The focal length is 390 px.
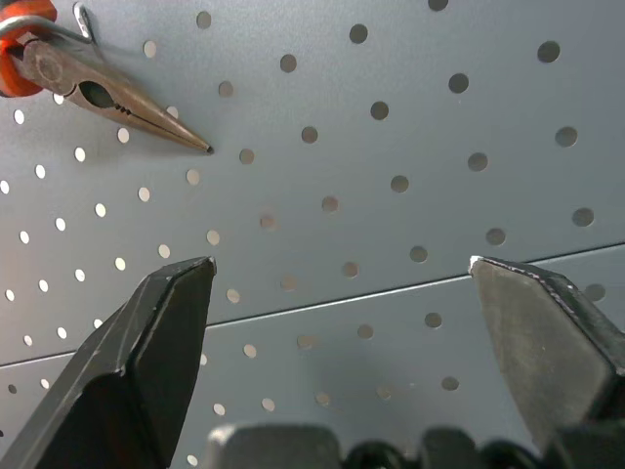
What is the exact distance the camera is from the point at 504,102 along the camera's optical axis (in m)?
0.122

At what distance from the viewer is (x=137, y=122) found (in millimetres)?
134

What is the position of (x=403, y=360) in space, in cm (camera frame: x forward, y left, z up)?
(15.2, -3.6, -4.9)

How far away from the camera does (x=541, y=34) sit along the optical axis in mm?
114

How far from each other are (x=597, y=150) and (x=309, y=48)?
98 mm

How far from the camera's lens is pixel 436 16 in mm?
120

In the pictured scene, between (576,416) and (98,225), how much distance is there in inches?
6.71

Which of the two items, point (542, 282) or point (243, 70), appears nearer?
point (542, 282)

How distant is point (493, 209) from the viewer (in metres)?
0.131

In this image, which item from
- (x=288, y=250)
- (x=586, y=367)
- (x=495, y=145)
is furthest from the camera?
(x=288, y=250)

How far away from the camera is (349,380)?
0.521ft

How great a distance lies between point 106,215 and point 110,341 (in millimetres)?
110

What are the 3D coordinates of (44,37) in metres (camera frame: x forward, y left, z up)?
(0.120, 0.085, 0.063)

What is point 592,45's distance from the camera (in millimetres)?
112

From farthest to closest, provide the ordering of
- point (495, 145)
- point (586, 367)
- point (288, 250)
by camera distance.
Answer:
point (288, 250) → point (495, 145) → point (586, 367)

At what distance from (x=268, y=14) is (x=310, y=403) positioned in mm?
152

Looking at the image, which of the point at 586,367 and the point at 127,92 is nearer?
the point at 586,367

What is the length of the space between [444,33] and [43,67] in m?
0.130

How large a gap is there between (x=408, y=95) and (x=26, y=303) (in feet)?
0.638

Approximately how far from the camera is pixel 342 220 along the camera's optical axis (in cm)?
14.3

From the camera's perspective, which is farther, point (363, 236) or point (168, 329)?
point (363, 236)

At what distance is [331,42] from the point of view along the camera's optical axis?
0.427 ft

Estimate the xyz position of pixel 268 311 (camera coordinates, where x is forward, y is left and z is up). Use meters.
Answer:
(0.158, 0.018, -0.031)
